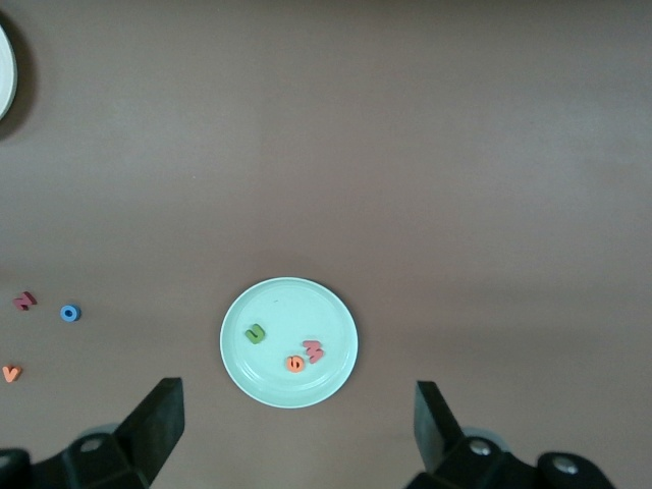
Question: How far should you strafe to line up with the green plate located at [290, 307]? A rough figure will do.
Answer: Roughly 4 cm left for the green plate located at [290, 307].

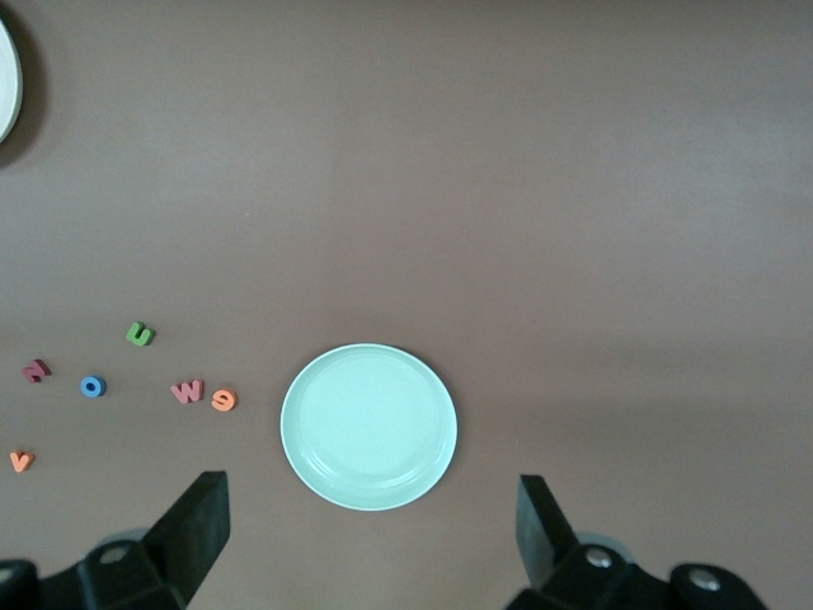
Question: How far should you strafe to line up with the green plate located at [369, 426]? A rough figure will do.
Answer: Roughly 3 cm left for the green plate located at [369, 426].

